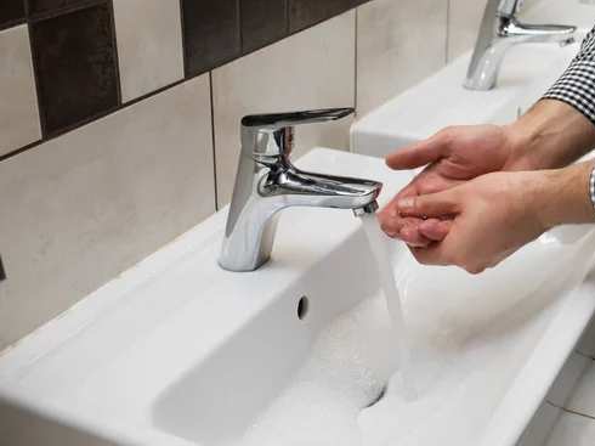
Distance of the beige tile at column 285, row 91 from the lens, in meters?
1.80
